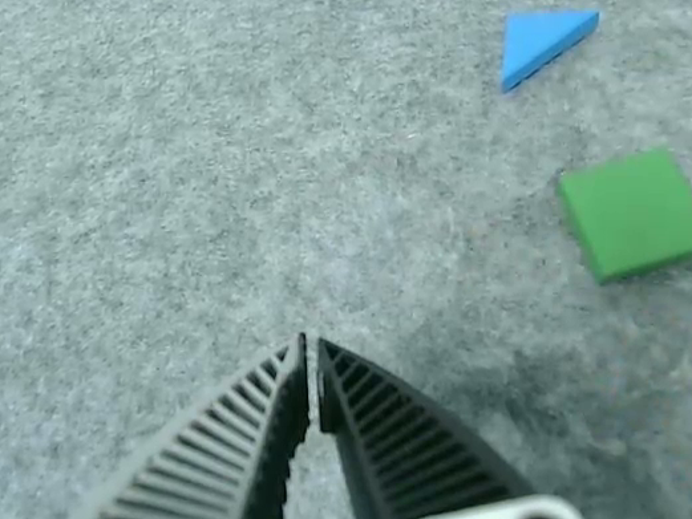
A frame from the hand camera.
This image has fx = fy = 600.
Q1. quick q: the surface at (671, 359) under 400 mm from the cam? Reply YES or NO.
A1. YES

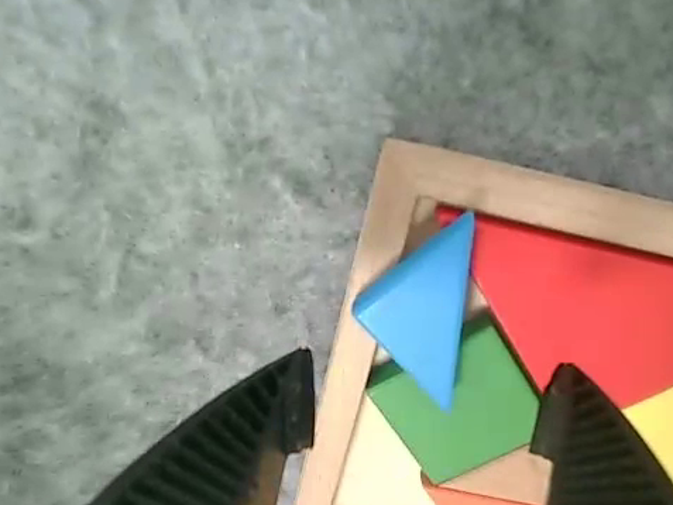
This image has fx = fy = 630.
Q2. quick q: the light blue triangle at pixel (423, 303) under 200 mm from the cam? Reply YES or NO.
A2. YES

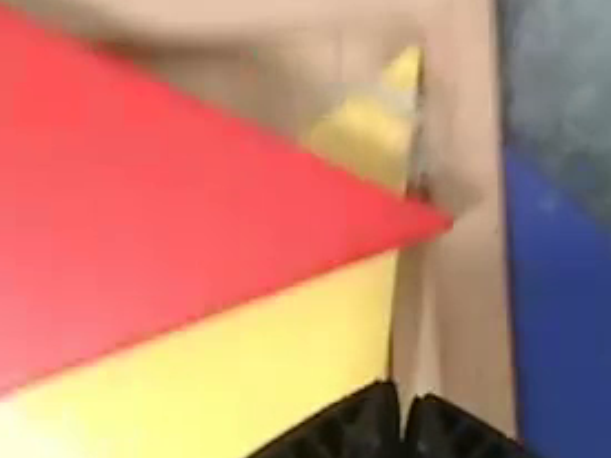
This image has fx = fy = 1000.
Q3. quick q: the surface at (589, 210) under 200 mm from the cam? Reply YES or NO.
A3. YES

